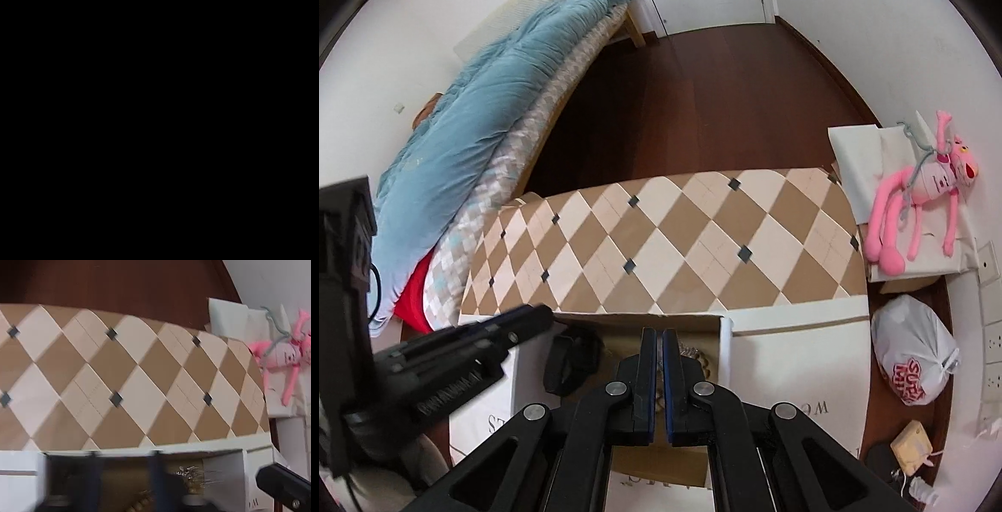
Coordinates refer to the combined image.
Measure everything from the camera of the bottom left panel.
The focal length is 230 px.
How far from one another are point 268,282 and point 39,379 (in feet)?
3.363

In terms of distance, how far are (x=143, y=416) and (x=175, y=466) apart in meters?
0.066

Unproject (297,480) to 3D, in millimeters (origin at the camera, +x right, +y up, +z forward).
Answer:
(99, -61, 123)

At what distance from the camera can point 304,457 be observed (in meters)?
0.681

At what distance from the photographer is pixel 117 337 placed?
0.272 meters

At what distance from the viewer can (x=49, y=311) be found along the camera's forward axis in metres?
0.250

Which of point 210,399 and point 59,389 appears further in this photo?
point 210,399

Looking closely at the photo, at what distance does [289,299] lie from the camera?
0.772 metres

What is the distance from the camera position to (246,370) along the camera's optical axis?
13.44 inches

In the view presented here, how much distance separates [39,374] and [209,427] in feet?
0.687

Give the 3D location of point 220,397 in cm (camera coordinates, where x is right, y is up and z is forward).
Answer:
(8.8, -1.4, 30.1)

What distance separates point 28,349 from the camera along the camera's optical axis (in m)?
0.225

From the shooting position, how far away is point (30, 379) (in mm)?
215

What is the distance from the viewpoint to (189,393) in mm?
283

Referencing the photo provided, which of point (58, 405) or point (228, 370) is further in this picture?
point (228, 370)

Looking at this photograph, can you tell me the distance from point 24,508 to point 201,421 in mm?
222

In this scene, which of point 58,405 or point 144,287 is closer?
point 58,405
